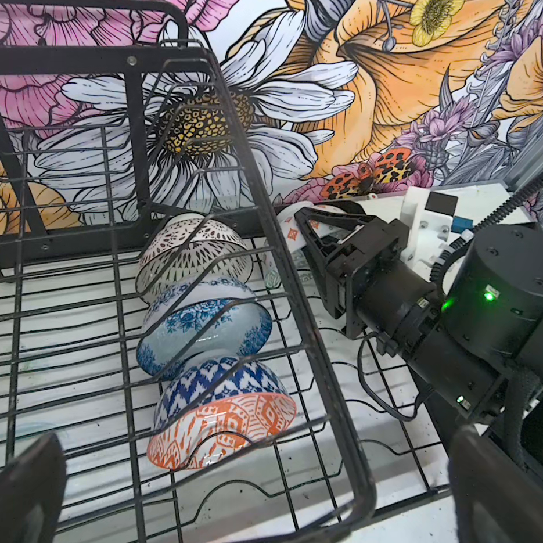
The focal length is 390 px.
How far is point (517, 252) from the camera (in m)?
0.219
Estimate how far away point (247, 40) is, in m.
0.357
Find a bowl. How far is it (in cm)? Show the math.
Position in the image: (247, 411)
Edges: (154, 433), (276, 376)
Apparent size = √((276 − 154)² + (433 − 376)²) = 135 px
Real size ≈ 9.3 cm
Distance = focal length × real size / apparent size = 390 × 9.3 / 135 = 26.9 cm
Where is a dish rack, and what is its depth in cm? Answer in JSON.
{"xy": [46, 283], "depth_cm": 41.5}
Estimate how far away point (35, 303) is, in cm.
40.2
